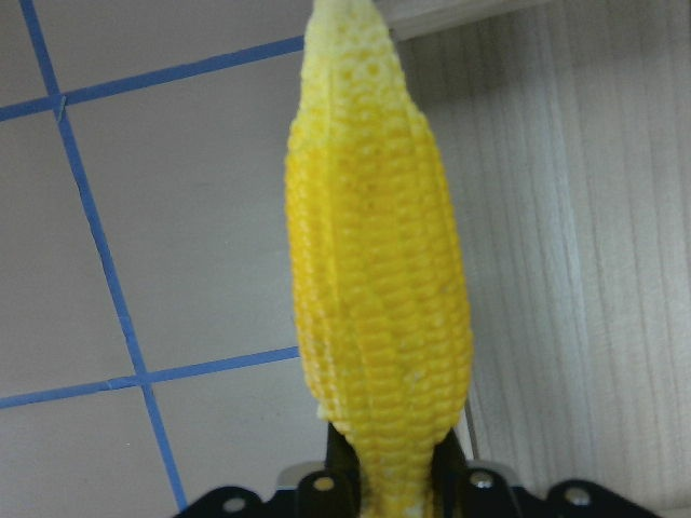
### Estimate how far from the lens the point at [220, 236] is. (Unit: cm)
39.7 cm

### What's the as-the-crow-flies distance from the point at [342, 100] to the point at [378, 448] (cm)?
8.9 cm

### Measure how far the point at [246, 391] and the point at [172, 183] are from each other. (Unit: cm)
18.2 cm

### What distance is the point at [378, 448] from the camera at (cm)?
13.2 cm

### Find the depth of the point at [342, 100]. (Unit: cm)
11.9 cm

